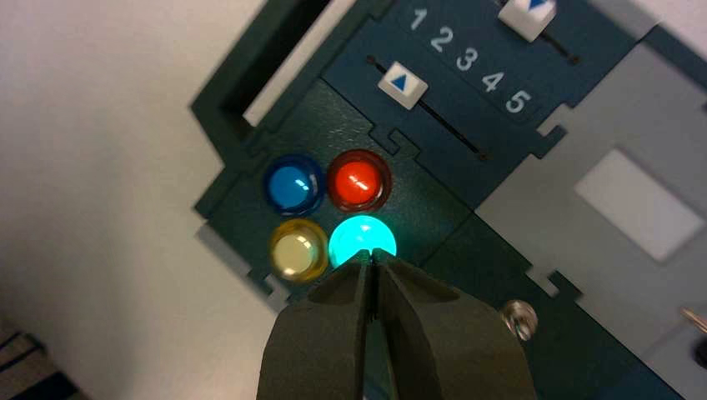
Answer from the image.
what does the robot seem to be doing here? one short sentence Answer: It seems to be pressing a lit button on a panel.
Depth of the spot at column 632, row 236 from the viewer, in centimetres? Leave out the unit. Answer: 15.5
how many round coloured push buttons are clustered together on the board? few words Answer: Four buttons
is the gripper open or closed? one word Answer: Closed
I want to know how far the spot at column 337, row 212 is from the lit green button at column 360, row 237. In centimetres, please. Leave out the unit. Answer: 1.8
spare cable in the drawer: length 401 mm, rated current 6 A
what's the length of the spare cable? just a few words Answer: 401 mm
